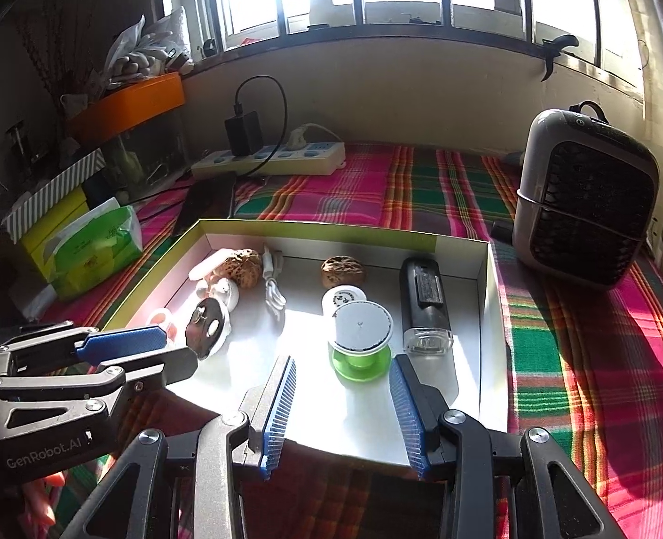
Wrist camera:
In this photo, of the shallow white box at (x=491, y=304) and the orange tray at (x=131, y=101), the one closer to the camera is the shallow white box.
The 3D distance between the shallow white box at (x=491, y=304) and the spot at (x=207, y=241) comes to 24.1 cm.
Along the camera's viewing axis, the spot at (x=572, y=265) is 16.6 cm out.
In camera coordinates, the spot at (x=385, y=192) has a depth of 32.2 cm.
